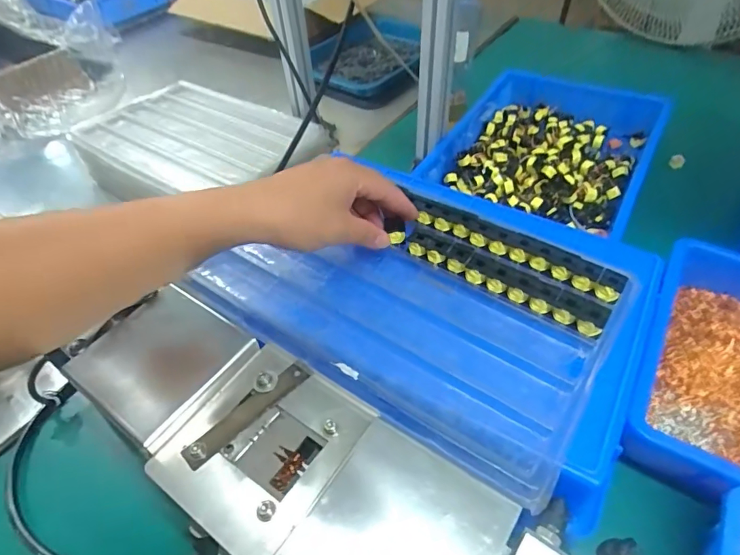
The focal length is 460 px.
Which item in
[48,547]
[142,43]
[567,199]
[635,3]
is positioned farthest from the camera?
[142,43]

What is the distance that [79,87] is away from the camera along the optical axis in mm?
901

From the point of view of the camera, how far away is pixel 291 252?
40.3 cm

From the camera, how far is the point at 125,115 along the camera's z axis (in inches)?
27.47

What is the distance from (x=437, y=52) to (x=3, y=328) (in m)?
0.505

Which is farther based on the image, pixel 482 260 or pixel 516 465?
pixel 482 260

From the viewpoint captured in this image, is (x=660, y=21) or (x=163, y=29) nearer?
(x=660, y=21)

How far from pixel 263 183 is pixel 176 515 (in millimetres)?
276

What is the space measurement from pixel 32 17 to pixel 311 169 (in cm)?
108.2

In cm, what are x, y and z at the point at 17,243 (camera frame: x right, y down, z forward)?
(-20.6, -2.0, 26.9)

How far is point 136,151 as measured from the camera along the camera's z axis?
63.7cm

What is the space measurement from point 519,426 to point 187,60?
1150mm

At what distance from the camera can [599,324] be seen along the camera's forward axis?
320 millimetres

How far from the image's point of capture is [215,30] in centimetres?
100.5

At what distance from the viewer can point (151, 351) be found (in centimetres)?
33.6

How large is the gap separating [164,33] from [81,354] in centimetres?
104.5

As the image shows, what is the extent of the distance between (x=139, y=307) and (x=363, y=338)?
0.581ft

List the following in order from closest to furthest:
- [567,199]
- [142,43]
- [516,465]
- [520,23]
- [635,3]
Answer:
[516,465], [567,199], [635,3], [520,23], [142,43]

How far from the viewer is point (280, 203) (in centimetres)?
32.5

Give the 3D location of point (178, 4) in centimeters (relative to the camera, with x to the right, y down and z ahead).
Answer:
(-45.3, -64.5, 108.6)

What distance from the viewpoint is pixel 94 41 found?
3.143 feet

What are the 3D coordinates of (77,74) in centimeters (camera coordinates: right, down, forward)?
(-55.3, -38.3, 87.0)

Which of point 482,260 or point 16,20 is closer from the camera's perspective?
point 482,260
